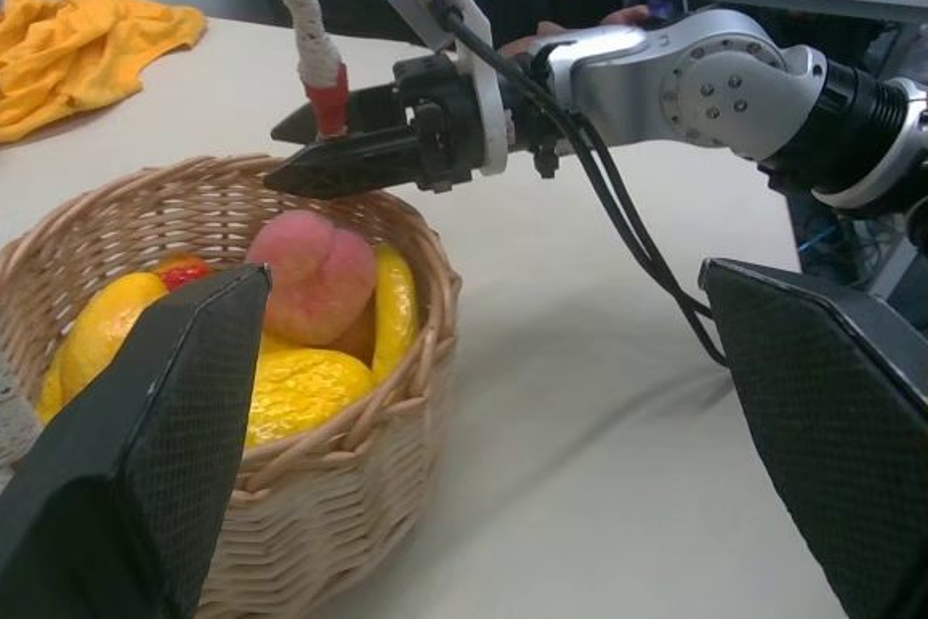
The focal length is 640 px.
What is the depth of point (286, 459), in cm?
18.3
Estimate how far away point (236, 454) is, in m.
0.081
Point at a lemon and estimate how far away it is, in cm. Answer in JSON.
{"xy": [395, 283], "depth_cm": 30.4}
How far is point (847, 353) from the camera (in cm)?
6.8
